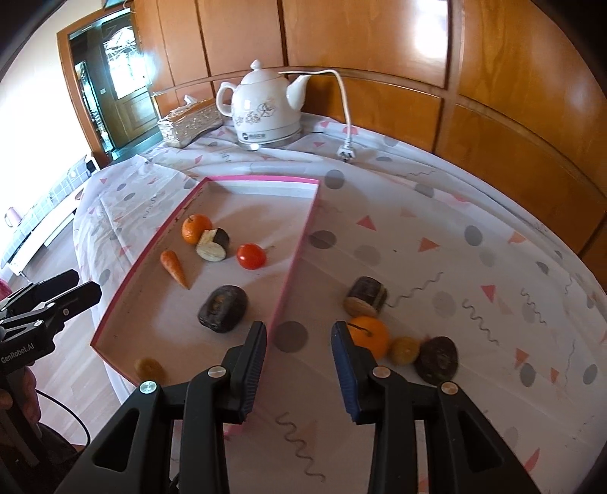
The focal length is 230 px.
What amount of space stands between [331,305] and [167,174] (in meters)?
0.454

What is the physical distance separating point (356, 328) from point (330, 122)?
1.477 ft

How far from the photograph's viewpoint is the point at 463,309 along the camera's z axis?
0.208m

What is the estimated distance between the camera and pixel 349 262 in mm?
252

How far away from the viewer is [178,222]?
296mm

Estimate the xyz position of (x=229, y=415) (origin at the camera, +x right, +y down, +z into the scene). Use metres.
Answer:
(-0.023, 0.050, 0.063)

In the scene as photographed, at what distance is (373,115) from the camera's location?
391mm

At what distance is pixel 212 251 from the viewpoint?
246 millimetres

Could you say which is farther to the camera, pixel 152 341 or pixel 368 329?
pixel 152 341

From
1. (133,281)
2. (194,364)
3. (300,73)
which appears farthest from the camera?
(300,73)

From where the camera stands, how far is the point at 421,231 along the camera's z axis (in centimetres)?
27.6

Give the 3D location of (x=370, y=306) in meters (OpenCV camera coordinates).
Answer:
(0.060, 0.034, 0.185)

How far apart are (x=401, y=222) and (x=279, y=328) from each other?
0.208m

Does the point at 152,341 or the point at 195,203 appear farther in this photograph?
the point at 195,203

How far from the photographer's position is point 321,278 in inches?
9.44

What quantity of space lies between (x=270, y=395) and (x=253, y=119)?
0.462m

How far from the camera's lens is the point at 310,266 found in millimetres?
249

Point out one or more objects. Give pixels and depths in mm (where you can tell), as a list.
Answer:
- tissue box (190,122): 516 mm
- tray (296,242)
- table (493,266): 234 mm
- kettle (266,110): 381 mm
- carrot (175,268): 241 mm
- tomato (251,257): 232 mm
